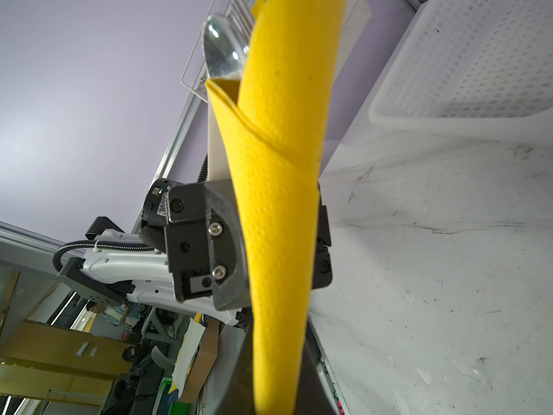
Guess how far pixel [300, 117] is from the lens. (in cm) about 5 centimetres
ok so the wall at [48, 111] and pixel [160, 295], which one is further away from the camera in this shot the wall at [48, 111]
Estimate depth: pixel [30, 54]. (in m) about 0.48 metres
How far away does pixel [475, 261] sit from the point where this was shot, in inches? about 11 inches
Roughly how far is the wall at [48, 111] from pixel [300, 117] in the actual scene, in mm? about 743 millimetres
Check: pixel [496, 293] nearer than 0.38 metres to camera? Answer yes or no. yes
